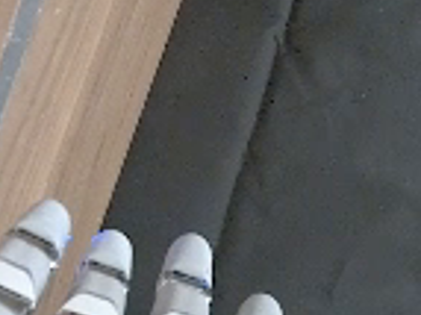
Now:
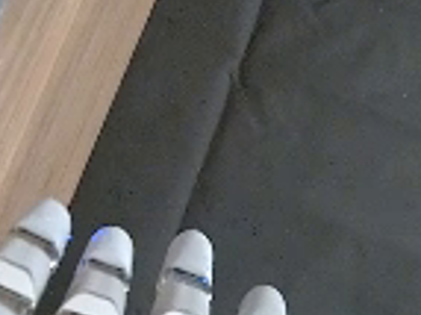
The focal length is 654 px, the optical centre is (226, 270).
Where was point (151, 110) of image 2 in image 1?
[196, 80]
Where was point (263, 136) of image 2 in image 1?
[313, 100]
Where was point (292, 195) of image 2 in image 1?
[347, 160]
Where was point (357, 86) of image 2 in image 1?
[410, 41]
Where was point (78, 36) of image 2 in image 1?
out of view
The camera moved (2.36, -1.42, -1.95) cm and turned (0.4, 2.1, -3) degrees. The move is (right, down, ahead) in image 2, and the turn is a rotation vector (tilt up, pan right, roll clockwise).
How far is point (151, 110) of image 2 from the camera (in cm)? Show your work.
In image 1: (196, 80)
Lens distortion: small, but non-square pixels can throw off triangulation
Estimated depth ≈ 49.4 cm
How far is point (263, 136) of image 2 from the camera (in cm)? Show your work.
In image 1: (313, 100)
Lens distortion: small, but non-square pixels can throw off triangulation
Estimated depth ≈ 49.8 cm
